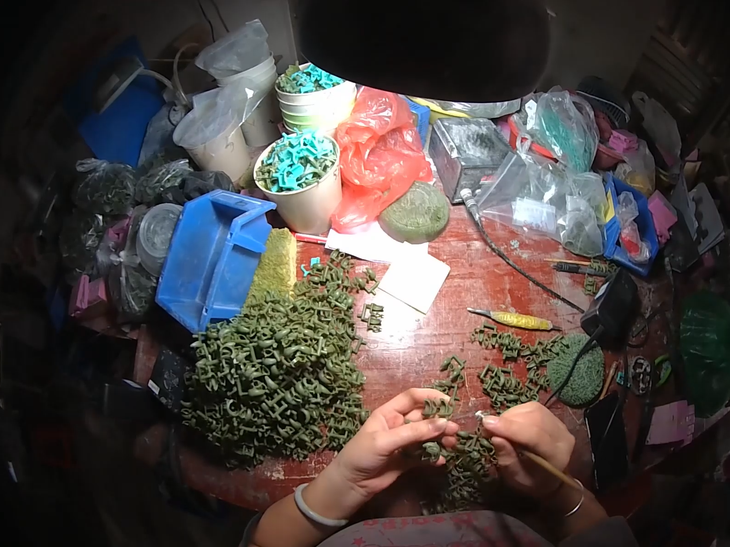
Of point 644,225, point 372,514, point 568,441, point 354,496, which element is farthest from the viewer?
point 644,225

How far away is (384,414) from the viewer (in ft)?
0.869

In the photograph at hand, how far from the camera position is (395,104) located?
340 mm

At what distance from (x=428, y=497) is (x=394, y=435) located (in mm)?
149

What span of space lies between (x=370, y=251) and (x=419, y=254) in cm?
7.1

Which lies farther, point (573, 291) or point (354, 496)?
point (573, 291)

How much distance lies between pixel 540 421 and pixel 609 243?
369 mm

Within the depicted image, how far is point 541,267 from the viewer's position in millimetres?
385

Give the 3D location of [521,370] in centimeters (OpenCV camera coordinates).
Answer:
(20.9, 13.1, 32.4)

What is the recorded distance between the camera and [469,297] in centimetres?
37.4

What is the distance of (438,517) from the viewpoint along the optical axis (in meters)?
0.206

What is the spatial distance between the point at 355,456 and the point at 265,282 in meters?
0.243

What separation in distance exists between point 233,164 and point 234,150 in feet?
0.087

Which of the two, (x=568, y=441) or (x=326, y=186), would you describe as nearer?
(x=568, y=441)

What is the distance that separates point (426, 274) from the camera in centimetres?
38.7

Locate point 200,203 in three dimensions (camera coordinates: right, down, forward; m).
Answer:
(-0.230, -0.098, 0.336)

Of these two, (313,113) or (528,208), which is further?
(528,208)

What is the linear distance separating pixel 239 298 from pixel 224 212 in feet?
0.422

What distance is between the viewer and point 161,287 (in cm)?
31.1

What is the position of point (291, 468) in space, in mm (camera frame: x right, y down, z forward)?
(-105, 251, 296)

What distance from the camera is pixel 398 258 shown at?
399 mm

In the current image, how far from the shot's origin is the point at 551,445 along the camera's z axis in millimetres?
163

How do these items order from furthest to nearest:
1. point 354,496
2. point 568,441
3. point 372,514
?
point 372,514
point 354,496
point 568,441
